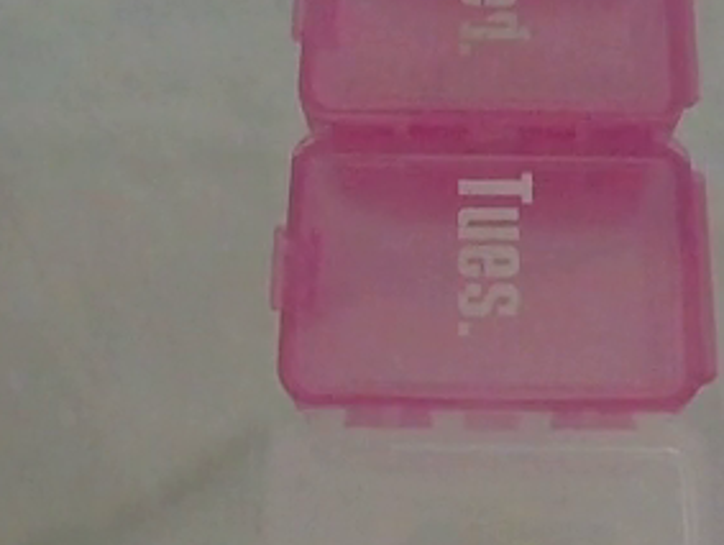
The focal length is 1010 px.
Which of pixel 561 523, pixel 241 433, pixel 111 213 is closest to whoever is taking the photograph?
pixel 561 523

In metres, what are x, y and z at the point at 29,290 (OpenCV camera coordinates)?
(-0.093, 0.006, 0.297)

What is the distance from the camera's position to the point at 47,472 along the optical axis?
0.893 feet

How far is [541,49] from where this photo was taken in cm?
9.8

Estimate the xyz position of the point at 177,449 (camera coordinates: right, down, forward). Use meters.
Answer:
(-0.049, 0.048, 0.277)

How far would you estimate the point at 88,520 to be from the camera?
0.267 meters

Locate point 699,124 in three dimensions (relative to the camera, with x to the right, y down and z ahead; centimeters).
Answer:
(11.7, -5.2, 34.2)

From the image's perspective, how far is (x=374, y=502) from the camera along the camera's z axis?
0.272ft

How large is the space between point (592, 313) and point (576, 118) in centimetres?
2.0

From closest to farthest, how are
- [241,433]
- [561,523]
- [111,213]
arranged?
[561,523] < [241,433] < [111,213]

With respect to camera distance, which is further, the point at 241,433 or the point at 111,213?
the point at 111,213

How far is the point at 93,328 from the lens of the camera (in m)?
0.293

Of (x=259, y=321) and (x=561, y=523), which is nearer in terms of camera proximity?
(x=561, y=523)

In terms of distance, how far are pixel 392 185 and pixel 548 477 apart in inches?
1.19

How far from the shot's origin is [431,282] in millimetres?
89

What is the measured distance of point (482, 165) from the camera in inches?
3.70

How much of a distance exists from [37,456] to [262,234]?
90 millimetres

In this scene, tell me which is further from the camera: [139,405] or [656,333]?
[139,405]

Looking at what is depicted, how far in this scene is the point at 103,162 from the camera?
31.9 centimetres

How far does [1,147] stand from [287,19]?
0.330 ft

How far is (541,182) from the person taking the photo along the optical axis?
92mm

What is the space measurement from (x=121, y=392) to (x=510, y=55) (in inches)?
8.24
